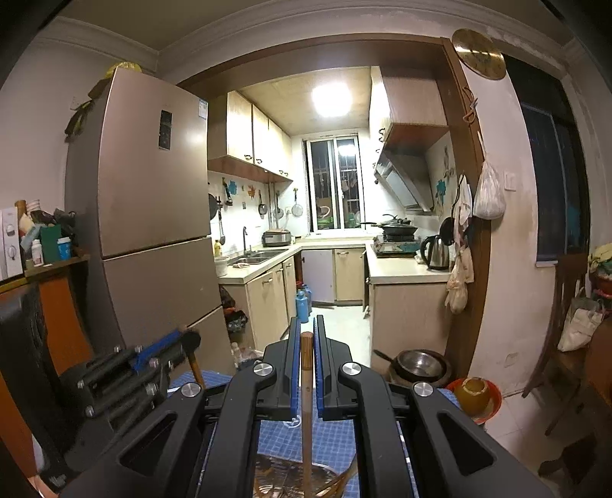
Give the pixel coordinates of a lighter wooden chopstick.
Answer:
(306, 414)

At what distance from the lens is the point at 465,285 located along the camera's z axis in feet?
3.297

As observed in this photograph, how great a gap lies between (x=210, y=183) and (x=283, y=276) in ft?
3.664

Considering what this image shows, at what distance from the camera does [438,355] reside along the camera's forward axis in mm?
1195

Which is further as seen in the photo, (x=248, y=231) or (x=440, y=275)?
(x=248, y=231)

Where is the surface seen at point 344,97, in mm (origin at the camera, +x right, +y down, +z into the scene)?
(395, -1622, 1911)

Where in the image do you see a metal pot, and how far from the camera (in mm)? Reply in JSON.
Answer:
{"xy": [419, 366], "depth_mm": 1189}

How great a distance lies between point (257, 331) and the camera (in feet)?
5.434

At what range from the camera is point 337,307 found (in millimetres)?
2924

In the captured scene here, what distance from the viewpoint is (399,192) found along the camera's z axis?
7.104ft

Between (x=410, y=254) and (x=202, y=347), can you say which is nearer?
(x=202, y=347)

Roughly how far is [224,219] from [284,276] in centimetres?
81.6

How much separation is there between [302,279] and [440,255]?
1884mm

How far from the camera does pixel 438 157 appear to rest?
4.528 ft

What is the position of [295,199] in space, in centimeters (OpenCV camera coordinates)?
(-13.8, -85.4, 320.1)

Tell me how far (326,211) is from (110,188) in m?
2.956

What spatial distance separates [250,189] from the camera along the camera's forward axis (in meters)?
2.745

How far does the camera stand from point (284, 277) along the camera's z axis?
221.8 centimetres

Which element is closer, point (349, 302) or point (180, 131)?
point (180, 131)
